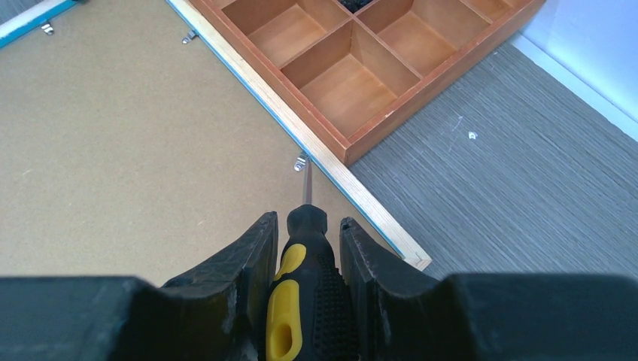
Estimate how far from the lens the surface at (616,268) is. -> 25.9 cm
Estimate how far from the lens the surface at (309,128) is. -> 28.0 cm
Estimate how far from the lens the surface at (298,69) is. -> 28.2 cm
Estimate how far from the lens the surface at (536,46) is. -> 32.8 cm
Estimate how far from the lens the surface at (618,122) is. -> 29.8 cm
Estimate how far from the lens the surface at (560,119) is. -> 30.1 cm
